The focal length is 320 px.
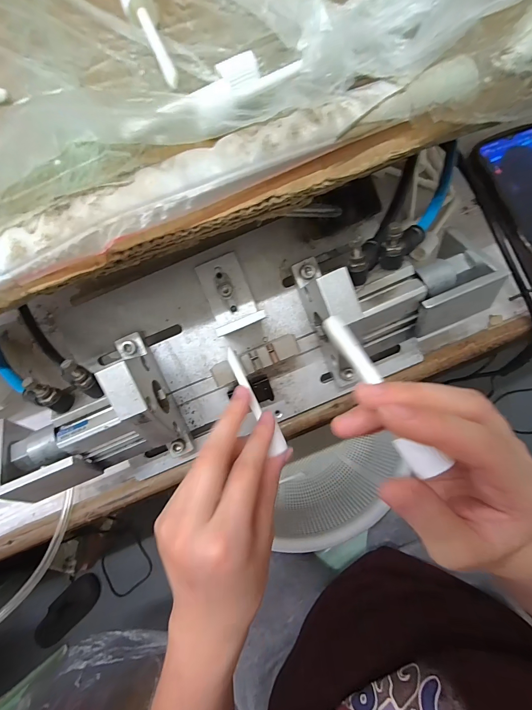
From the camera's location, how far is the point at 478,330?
0.31 meters

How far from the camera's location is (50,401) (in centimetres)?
20.1

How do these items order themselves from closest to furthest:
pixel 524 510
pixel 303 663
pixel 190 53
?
1. pixel 524 510
2. pixel 190 53
3. pixel 303 663

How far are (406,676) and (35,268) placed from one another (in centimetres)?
36.3

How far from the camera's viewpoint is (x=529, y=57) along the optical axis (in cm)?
17.4

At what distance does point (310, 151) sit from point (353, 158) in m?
0.03

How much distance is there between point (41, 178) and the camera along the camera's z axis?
7.50 inches

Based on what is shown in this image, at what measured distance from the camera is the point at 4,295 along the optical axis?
173 mm

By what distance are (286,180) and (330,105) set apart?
40 mm

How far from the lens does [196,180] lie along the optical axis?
0.17 m

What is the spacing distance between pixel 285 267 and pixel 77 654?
2.479 feet

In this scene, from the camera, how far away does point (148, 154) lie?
19.1 centimetres

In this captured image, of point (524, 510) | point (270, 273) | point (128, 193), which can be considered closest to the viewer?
point (524, 510)

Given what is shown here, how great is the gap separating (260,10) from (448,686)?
0.44m

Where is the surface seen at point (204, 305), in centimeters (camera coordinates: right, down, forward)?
(-5.3, -4.0, 26.8)

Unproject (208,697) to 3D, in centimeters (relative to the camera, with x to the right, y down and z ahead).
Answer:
(-3.7, 21.5, 18.4)

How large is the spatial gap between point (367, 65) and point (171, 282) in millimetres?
184

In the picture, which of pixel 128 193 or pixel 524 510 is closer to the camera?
pixel 524 510

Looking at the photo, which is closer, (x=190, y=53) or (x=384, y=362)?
(x=190, y=53)

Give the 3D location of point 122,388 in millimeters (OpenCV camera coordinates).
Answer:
(-94, 23, 203)

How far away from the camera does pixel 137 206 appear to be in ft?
0.54

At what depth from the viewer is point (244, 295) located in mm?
267

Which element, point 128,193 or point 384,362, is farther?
point 384,362
